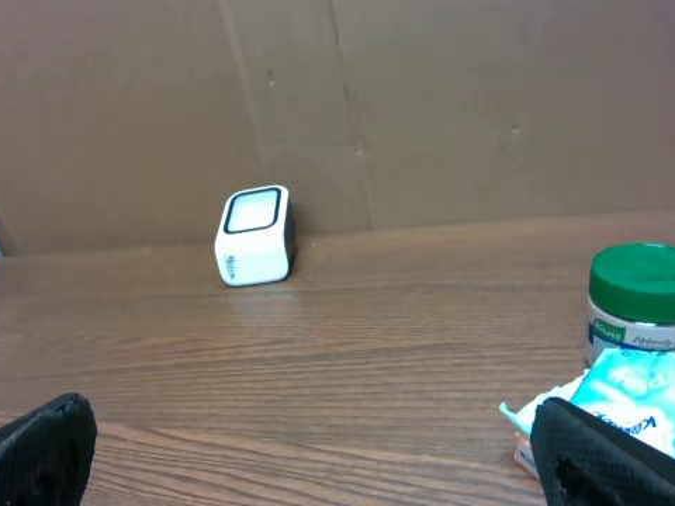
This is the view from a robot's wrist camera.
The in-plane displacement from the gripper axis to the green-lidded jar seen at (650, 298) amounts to 8 inches right and 3 inches down.
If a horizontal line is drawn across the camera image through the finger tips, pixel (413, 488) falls below it.
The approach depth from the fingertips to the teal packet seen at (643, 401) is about 4 inches.
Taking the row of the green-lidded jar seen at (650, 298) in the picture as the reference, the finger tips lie below it.
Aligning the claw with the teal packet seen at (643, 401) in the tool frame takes 6 inches right and 3 inches down.
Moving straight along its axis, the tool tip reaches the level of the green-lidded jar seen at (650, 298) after 7 inches.
